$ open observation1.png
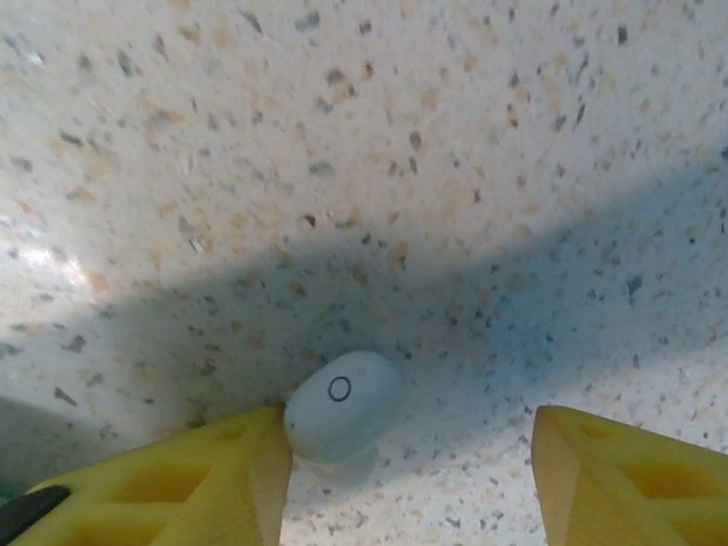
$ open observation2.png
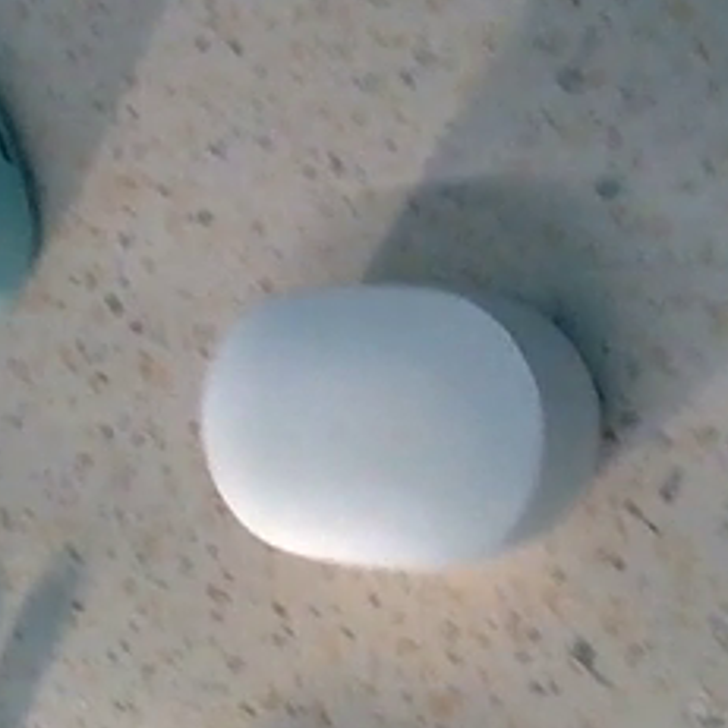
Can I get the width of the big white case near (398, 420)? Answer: 0.040 m
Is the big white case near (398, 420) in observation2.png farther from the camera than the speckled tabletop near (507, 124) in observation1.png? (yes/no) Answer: Yes
